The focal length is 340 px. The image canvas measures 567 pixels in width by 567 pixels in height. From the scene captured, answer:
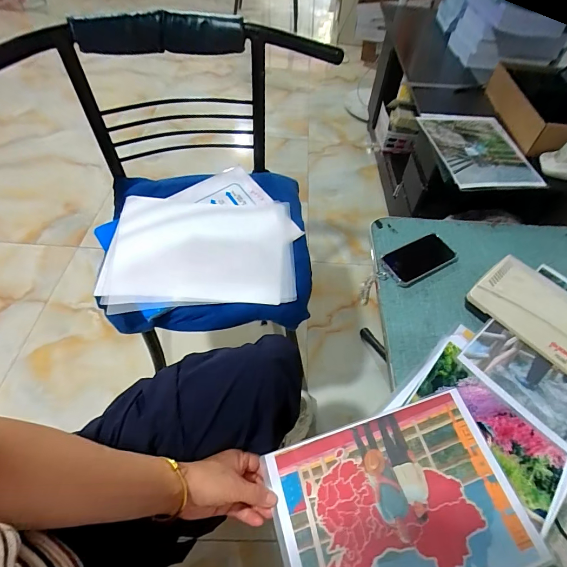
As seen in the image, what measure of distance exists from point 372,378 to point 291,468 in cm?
58.0

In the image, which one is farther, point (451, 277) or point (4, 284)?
point (4, 284)

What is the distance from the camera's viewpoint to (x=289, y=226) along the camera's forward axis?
2.178 ft

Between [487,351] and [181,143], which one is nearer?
[487,351]

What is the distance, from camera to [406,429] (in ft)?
1.561

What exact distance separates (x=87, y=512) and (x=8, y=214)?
1418mm

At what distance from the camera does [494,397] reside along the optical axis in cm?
50.1

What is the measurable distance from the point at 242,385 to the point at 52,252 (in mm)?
1146

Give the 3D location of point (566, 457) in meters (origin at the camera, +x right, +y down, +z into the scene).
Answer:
(0.391, 0.239, 0.451)

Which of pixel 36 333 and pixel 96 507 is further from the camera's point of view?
pixel 36 333

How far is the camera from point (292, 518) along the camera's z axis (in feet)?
1.377

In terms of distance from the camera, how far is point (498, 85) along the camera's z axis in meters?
0.960

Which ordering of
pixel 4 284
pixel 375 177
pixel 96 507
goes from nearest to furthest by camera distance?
pixel 96 507
pixel 4 284
pixel 375 177

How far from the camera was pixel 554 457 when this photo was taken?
451 mm

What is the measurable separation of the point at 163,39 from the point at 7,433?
704 mm

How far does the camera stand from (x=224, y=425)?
43.3 centimetres

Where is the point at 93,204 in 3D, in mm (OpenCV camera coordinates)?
(-732, -308, 1376)

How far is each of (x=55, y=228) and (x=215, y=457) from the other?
49.24 inches

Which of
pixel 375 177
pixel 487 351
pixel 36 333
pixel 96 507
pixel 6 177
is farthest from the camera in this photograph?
pixel 6 177

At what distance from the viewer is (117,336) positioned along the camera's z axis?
3.471 ft

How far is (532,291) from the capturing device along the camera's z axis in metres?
0.563

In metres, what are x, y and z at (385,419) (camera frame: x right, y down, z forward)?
(0.146, 0.193, 0.482)

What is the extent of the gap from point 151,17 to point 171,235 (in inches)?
15.84
